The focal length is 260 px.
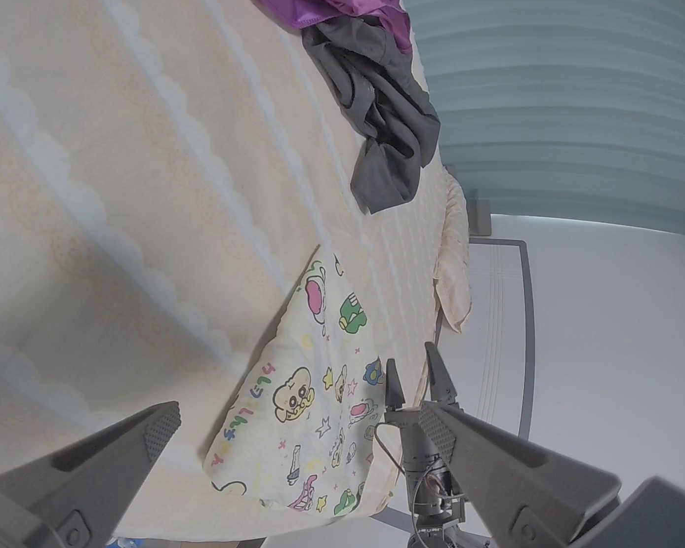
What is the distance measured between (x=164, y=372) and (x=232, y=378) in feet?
0.183

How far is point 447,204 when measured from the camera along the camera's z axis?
44.75 inches

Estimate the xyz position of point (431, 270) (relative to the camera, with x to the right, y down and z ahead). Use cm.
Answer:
(31.3, -1.4, 88.8)

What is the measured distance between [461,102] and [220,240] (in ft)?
5.136

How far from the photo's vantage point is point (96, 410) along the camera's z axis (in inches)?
3.19

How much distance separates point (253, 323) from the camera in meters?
0.183

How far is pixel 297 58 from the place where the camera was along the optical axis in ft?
0.671

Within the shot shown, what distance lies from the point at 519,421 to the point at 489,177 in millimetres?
1388

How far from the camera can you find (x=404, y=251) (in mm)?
549

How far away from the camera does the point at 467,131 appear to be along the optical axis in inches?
51.67

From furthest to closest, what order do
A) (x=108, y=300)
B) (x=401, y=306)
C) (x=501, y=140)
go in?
(x=501, y=140)
(x=401, y=306)
(x=108, y=300)

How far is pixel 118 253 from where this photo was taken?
0.313 ft

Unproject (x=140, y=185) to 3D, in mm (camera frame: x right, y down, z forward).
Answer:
(-102, -47, 103)

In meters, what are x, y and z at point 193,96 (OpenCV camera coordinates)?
(-0.087, -0.111, 0.121)

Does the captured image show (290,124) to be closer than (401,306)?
Yes

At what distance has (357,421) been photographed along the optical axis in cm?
33.8

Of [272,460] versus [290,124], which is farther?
[290,124]

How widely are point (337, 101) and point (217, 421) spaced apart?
34.4cm

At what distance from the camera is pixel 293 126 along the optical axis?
20.8cm

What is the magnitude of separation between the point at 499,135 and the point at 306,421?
5.507ft

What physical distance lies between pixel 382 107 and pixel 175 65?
0.897ft

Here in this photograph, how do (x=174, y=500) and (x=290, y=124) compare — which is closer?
(x=174, y=500)

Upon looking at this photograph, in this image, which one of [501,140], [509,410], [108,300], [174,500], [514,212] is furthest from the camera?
[514,212]
